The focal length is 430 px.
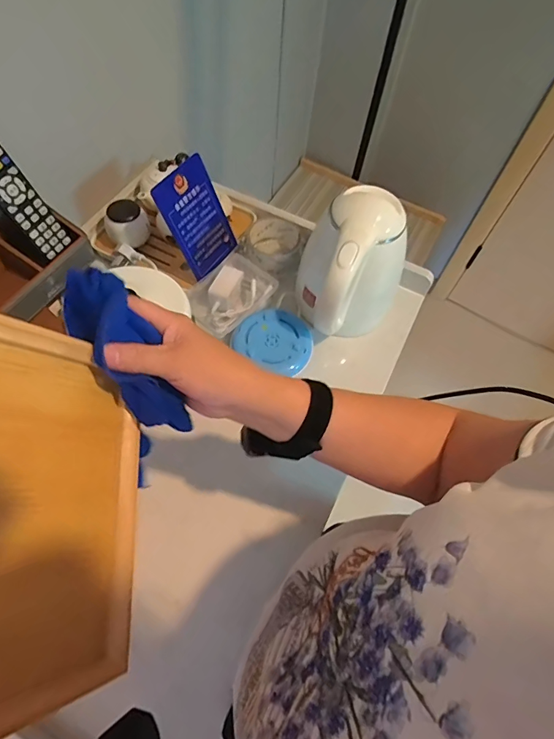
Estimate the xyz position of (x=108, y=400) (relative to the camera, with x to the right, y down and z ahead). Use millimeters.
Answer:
(-128, 23, 329)

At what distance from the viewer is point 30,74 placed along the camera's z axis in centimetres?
71.3

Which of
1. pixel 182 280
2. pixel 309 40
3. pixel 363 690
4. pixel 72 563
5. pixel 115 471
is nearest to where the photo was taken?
pixel 363 690

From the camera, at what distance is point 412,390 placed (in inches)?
78.61

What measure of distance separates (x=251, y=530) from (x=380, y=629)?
30.9cm

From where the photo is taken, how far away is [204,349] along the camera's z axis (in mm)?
330

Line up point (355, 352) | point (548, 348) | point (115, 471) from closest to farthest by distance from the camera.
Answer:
point (115, 471) < point (355, 352) < point (548, 348)

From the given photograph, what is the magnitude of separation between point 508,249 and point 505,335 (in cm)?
36.5

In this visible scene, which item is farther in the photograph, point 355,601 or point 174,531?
point 174,531

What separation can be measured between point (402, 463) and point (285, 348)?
25.6cm

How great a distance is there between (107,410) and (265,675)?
212 mm

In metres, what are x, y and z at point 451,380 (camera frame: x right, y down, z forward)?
(0.747, 0.046, 1.869)

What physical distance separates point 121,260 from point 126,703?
547mm

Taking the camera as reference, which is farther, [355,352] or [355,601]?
[355,352]

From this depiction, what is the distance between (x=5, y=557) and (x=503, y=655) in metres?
0.26

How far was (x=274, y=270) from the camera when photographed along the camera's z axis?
0.65m

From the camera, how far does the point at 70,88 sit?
2.403ft

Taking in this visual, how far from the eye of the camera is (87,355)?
306 mm

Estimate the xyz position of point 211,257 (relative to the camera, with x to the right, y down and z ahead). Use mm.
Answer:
(-100, -169, 655)

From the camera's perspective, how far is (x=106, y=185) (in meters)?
0.82

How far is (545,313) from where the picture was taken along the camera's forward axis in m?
1.46

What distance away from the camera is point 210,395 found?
1.075 feet
